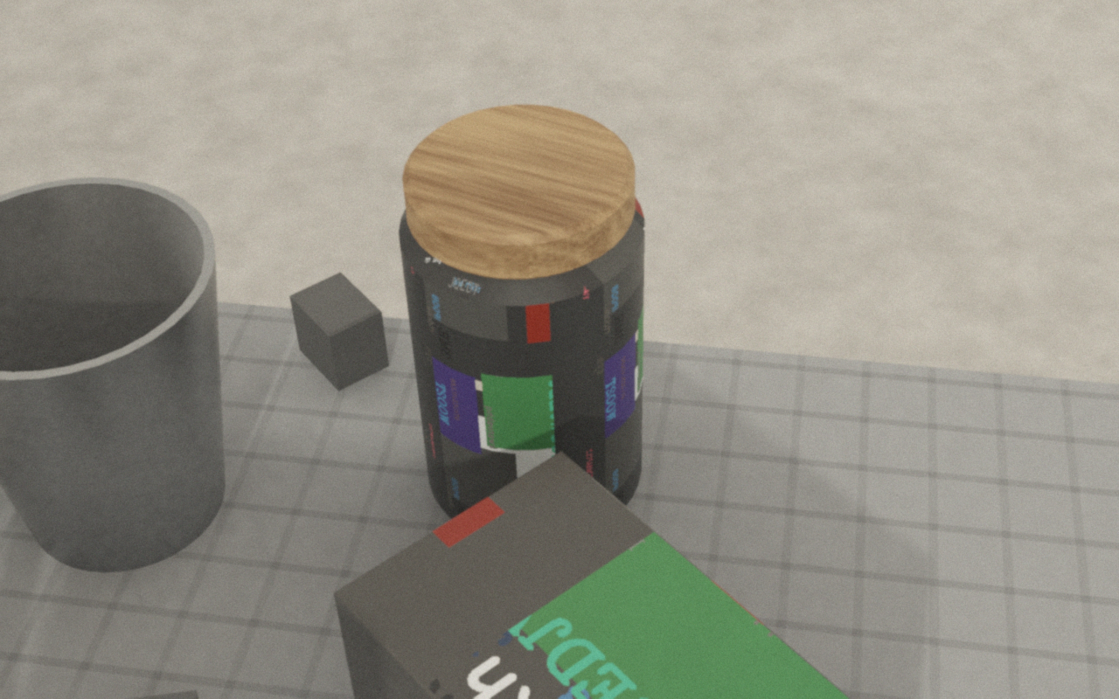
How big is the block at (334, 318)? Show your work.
Actual size ~ 3.6 cm
Edges: (317, 283), (364, 378)
Apparent size = sqrt((364 - 317)**2 + (378 - 283)**2) = 106 px
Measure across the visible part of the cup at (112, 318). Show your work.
Actual size ~ 11.8 cm
Edges: (112, 178), (112, 571)
Apparent size = 571 - 178 = 393 px
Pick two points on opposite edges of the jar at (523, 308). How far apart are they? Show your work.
Actual size ~ 6.5 cm
Edges: (409, 317), (644, 299)
Apparent size = sqrt((644 - 409)**2 + (317 - 299)**2) = 236 px
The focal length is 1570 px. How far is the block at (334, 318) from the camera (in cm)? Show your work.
Distance from the camera = focal length * actual size / apparent size = 1570 * 3.6 / 106 = 53.3 cm
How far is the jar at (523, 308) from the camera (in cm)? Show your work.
Distance from the camera = focal length * actual size / apparent size = 1570 * 6.5 / 236 = 43.2 cm
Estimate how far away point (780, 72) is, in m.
1.82
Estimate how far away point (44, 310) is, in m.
0.48
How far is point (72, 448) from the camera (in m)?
0.43
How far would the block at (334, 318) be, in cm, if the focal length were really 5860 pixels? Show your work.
Distance from the camera = focal length * actual size / apparent size = 5860 * 3.6 / 106 = 199.0 cm
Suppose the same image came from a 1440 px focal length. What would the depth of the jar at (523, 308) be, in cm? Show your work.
Distance from the camera = focal length * actual size / apparent size = 1440 * 6.5 / 236 = 39.7 cm
